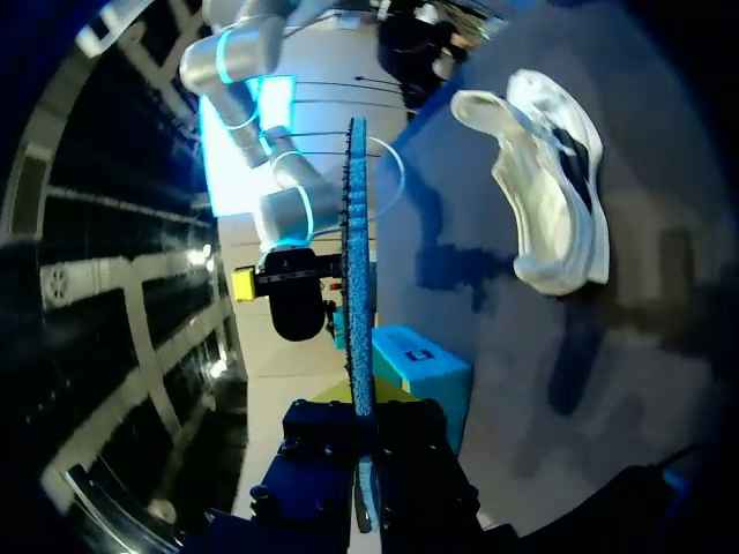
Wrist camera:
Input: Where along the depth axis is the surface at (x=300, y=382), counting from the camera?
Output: about 2.66 metres
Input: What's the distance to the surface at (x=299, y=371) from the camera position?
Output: about 2.71 metres
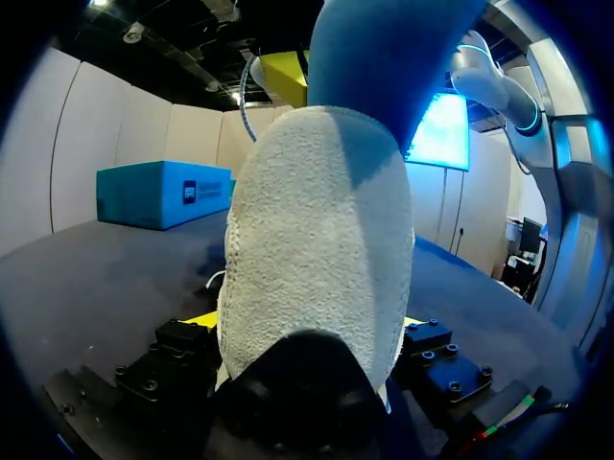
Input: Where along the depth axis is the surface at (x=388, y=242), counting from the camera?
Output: about 0.05 metres
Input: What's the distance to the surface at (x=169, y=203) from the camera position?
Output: about 0.35 metres
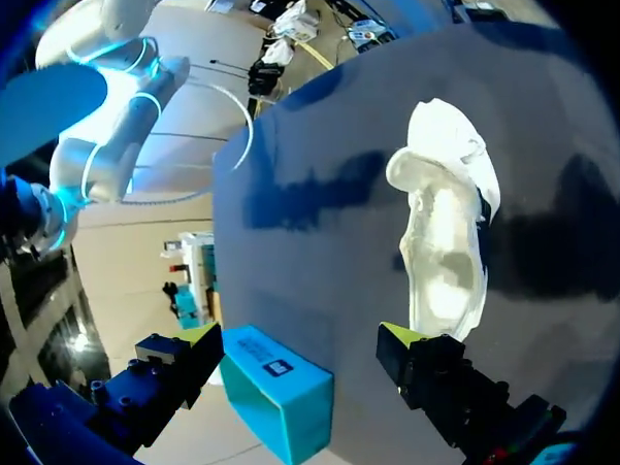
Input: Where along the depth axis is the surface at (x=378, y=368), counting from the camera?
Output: about 0.31 metres
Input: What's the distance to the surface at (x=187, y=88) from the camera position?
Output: about 1.48 metres
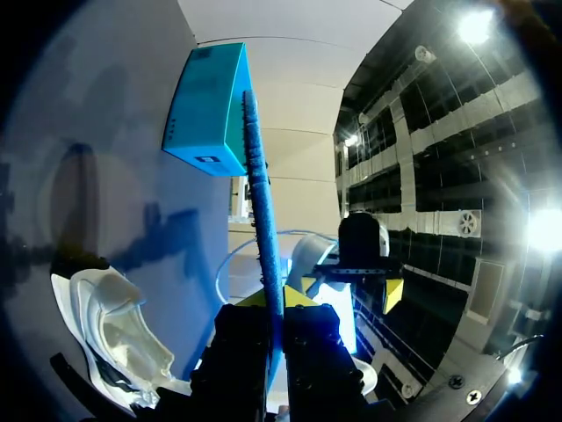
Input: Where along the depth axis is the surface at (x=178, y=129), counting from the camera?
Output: about 0.31 metres
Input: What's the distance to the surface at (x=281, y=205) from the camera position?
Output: about 2.43 metres
